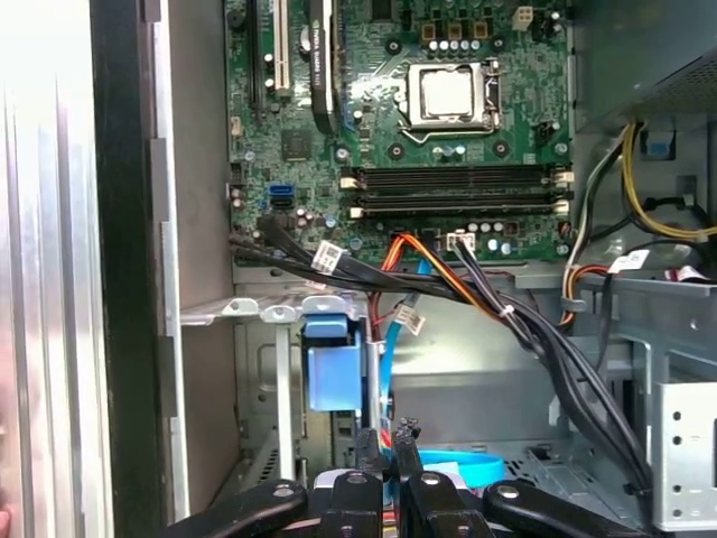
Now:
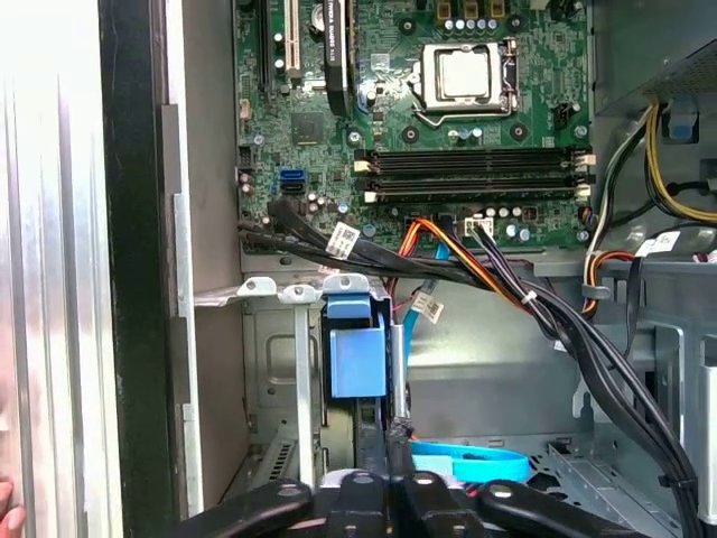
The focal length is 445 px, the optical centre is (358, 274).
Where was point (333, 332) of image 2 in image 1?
[311, 350]
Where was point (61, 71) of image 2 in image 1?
[59, 87]
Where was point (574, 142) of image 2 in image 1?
[554, 159]
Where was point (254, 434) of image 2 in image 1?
[245, 439]
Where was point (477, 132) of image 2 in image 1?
[461, 149]
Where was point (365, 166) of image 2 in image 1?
[351, 183]
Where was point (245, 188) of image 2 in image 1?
[237, 203]
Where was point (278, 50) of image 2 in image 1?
[268, 70]
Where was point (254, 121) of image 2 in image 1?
[246, 138]
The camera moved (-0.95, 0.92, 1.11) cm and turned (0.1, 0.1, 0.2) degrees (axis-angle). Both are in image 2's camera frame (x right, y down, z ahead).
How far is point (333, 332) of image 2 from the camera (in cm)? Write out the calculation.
Same point in image 1: (311, 350)
Lens distortion: small
Without the rotation = (311, 350) rotated by (-0.1, -0.1, -0.2) degrees = (310, 351)
Shift in x = 310 - 333 = -23 px
Pixels from centre = 310 - 358 = -48 px
Depth = (focal length · move right - pixels from centre · move ahead) / shift = (445 · (-0.95) - (-48) · 1.11) / (-23) = (-422.75 - (-53.28)) / (-23) = -369.47 / (-23) = 16.1 cm
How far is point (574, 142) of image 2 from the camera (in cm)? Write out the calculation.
Same point in image 1: (554, 159)
Lens distortion: small
Without the rotation = (554, 159) rotated by (-0.1, -0.1, -0.2) degrees = (553, 159)
Shift in x = 553 - 574 = -21 px
Pixels from centre = 553 - 358 = 195 px
Depth = (focal length · move right - pixels from centre · move ahead) / shift = (445 · (-0.95) - 195 · 1.11) / (-21) = (-422.75 - 216.45) / (-21) = -639.2 / (-21) = 30.4 cm
